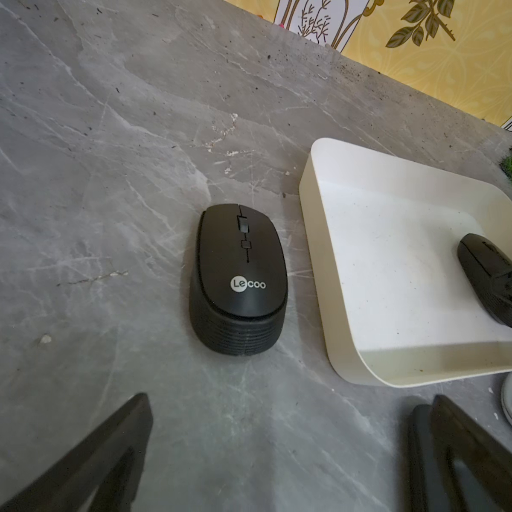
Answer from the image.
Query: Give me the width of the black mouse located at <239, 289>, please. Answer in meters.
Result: 0.057 m.
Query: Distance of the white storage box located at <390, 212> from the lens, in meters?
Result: 0.303 m.
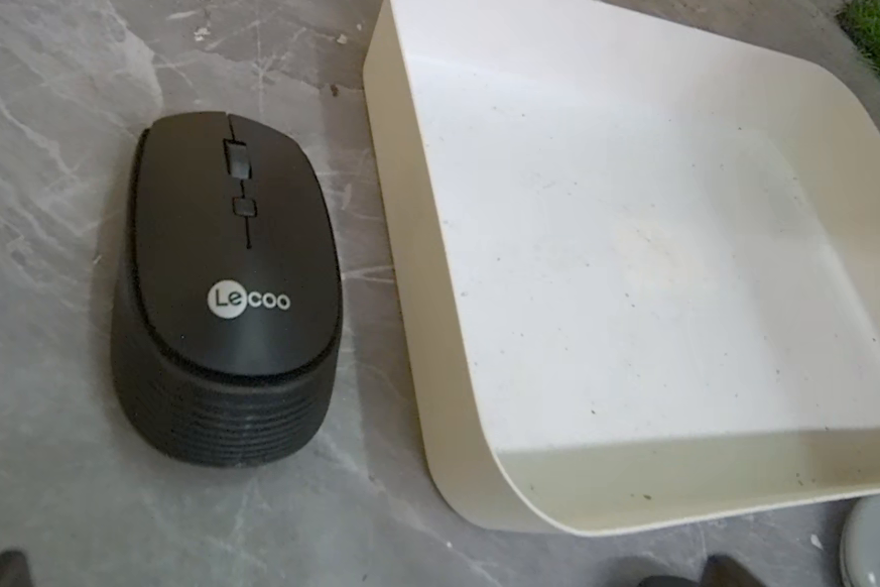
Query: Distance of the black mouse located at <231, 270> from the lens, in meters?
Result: 0.168 m.
